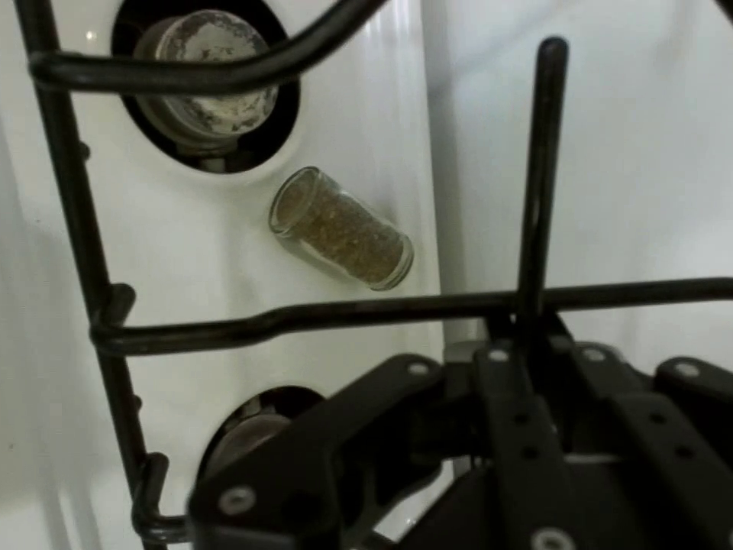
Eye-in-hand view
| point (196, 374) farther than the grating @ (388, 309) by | 16.0 cm |
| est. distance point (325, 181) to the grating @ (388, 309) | 17.5 cm |
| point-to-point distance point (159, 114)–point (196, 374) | 13.4 cm |
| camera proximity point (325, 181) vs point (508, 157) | point (325, 181) |
